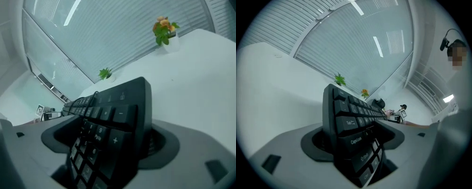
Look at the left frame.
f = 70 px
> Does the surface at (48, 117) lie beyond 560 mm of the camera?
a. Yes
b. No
b
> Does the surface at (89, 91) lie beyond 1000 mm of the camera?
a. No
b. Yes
a
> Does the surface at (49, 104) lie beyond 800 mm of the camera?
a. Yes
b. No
a
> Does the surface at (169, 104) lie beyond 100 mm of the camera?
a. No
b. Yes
b
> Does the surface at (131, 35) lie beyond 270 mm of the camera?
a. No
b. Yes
b
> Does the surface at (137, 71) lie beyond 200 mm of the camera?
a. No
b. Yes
b
